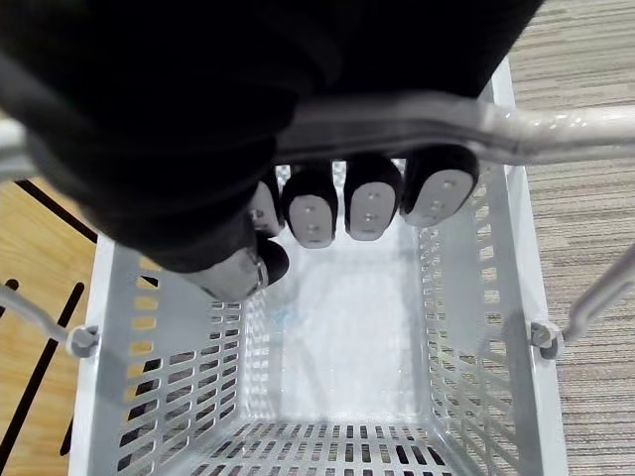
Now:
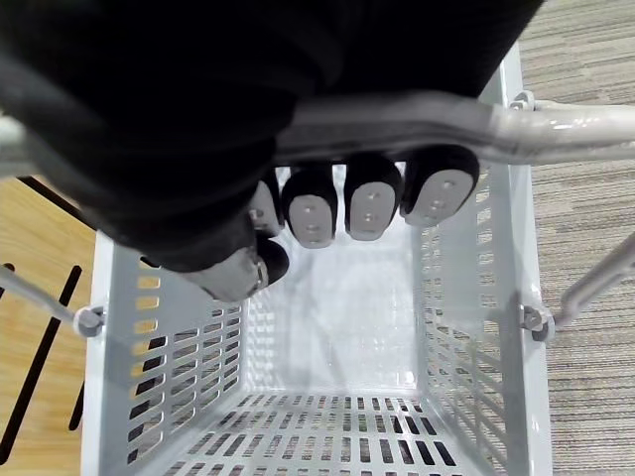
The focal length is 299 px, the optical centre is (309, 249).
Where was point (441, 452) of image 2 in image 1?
out of view
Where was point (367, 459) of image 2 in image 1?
out of view
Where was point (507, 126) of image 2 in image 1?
moved
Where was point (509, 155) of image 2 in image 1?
on the gripper
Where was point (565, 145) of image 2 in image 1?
on the gripper
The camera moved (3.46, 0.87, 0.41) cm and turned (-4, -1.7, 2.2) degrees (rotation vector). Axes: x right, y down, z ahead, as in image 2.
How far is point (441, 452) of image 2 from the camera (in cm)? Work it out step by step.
In image 1: out of view, so can't triangulate
Depth by eye ~ 22.5 cm
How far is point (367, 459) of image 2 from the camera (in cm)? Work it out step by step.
In image 1: out of view, so can't triangulate
Depth by eye ~ 22.5 cm
